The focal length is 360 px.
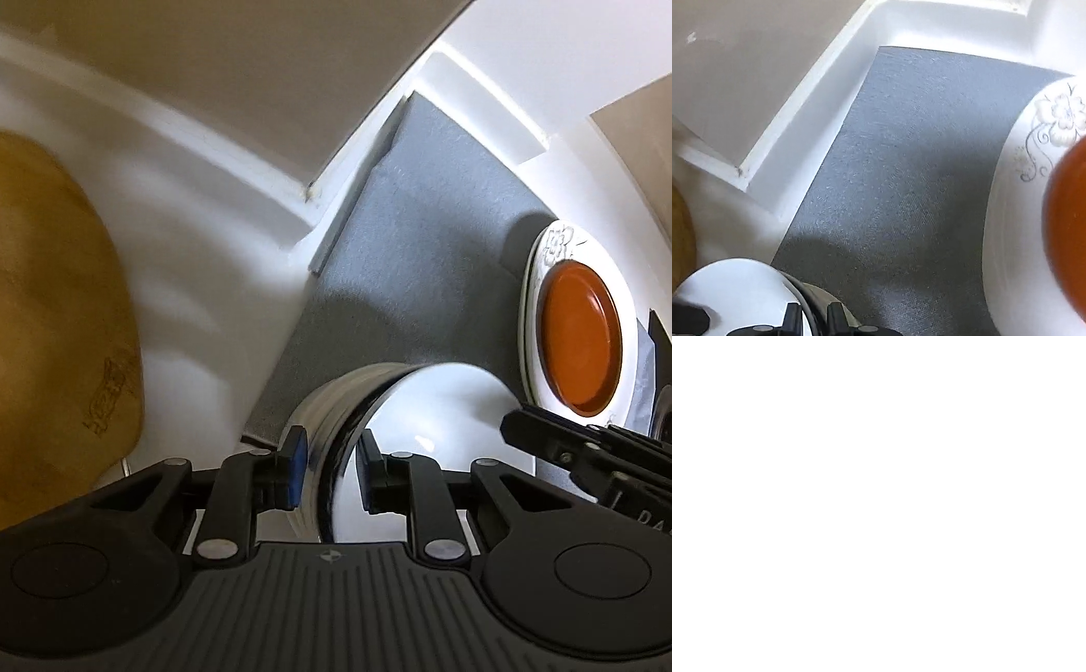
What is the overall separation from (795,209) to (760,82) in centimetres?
11.0

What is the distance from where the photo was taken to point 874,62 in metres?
0.34

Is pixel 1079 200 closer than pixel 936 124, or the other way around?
pixel 1079 200

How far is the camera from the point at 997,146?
0.862 feet

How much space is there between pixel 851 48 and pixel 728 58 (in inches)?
4.76

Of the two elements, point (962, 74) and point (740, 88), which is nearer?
point (740, 88)

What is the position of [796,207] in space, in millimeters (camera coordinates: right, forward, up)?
(-69, 302, -33)

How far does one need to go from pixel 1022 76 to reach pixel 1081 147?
0.09 m

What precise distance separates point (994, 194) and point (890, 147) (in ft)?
0.34

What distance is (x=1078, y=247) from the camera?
196mm

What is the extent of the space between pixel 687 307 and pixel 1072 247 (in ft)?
0.75

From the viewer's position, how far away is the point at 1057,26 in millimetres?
320

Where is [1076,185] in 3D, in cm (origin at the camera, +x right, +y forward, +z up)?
(13.0, 21.6, -0.7)

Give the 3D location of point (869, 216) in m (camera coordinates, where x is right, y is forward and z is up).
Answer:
(-0.007, 0.271, -0.036)

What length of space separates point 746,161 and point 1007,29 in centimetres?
25.2

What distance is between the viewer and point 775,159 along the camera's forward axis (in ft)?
0.94

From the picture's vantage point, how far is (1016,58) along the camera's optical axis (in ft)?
1.01

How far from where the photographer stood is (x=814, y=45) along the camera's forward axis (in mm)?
303

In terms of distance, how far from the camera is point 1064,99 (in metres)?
0.24

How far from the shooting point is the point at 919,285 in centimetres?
23.2

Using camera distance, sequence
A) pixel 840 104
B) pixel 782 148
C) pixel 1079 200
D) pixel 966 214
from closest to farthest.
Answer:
pixel 1079 200
pixel 966 214
pixel 782 148
pixel 840 104

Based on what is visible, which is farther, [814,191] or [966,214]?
[814,191]

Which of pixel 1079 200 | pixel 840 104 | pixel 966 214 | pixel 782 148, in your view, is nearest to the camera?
pixel 1079 200
